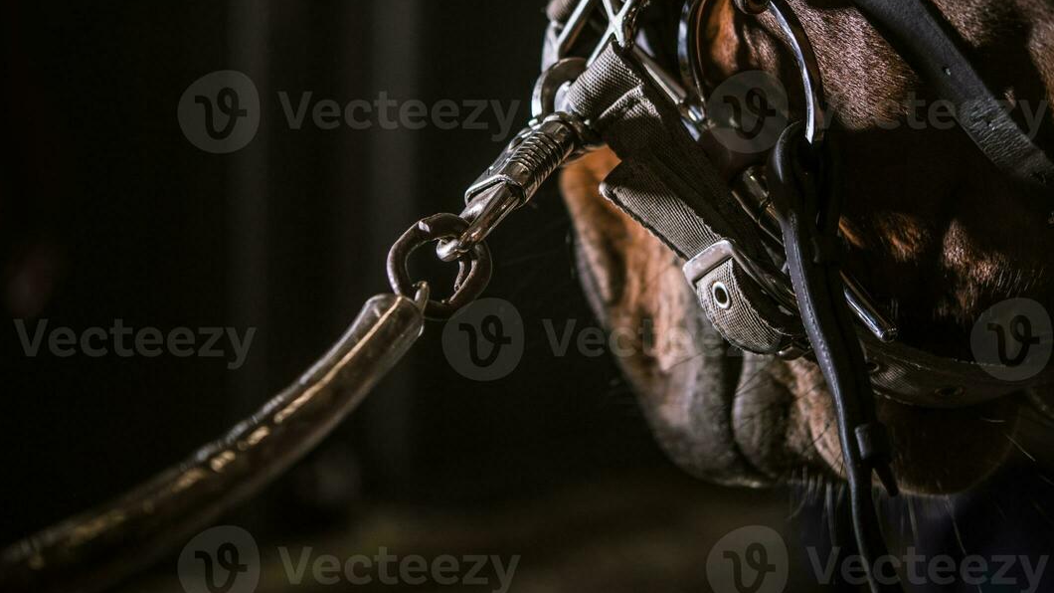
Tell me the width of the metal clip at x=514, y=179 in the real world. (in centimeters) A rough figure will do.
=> 2 cm
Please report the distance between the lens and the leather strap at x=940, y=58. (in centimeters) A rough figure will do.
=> 51 cm
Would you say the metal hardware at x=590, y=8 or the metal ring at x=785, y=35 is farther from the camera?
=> the metal hardware
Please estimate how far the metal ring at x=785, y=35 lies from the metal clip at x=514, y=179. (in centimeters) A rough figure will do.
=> 14 cm
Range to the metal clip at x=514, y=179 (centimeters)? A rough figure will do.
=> 53 cm
